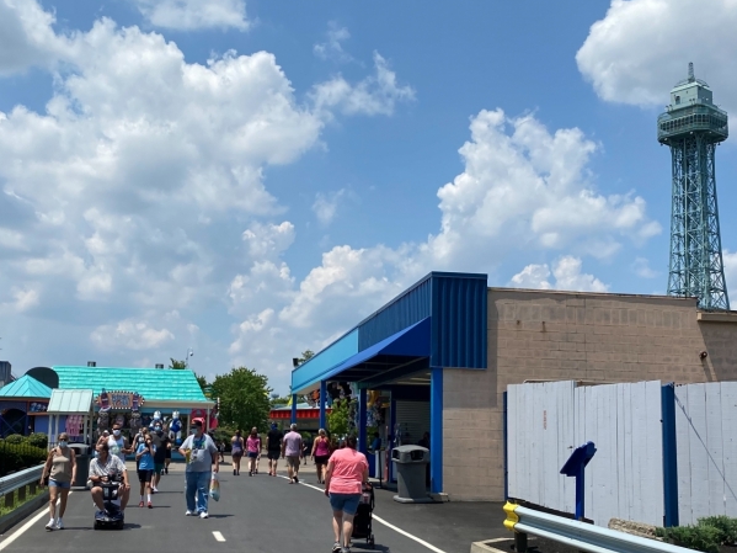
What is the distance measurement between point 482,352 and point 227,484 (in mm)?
9240

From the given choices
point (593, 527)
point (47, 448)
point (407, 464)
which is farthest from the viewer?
point (47, 448)

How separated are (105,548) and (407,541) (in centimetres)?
519

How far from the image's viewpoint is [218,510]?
2024cm

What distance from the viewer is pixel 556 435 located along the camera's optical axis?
2083 centimetres

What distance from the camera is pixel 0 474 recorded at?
2613cm

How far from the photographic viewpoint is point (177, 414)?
50.9 metres

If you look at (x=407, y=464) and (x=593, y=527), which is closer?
(x=593, y=527)

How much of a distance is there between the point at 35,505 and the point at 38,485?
370 centimetres

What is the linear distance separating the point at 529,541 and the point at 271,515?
245 inches

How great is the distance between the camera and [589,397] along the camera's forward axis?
1910cm

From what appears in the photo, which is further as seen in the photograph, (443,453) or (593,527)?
(443,453)

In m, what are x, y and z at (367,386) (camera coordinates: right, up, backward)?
(-0.06, -4.03, -36.43)

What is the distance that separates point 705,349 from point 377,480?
10.7 metres

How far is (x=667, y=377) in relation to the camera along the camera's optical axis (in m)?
26.2

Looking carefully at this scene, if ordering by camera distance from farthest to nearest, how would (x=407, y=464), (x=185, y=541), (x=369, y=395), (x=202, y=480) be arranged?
(x=369, y=395), (x=407, y=464), (x=202, y=480), (x=185, y=541)

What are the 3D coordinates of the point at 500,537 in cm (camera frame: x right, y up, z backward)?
(220, -439, -1681)

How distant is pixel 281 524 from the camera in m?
18.1

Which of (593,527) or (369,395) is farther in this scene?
(369,395)

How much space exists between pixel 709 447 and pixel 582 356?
10519 mm

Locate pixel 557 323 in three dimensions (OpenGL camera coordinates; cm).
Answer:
(477, -120, -2573)

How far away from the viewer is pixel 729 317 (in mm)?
26696

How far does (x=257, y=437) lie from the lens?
3587 centimetres
